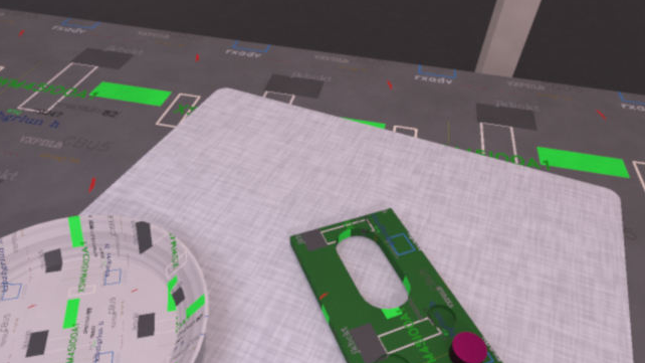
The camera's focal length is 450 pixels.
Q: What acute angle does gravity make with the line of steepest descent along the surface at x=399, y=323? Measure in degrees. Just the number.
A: 90
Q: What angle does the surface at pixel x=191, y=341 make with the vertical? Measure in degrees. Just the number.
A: 43
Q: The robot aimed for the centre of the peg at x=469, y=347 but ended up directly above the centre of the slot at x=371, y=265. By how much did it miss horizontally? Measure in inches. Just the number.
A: 4.2
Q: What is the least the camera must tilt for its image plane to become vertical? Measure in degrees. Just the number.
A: 42
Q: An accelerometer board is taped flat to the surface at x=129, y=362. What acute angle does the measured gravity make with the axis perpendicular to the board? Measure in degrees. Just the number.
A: 0
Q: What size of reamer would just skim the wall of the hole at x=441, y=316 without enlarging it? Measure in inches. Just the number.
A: 0.9
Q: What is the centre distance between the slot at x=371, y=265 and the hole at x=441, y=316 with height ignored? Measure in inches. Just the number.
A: 2.9
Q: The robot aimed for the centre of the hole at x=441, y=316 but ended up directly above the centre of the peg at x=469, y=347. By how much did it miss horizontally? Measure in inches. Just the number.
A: 1.4
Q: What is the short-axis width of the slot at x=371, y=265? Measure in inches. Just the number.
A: 1.8
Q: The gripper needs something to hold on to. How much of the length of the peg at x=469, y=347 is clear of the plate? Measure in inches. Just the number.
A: 0.5
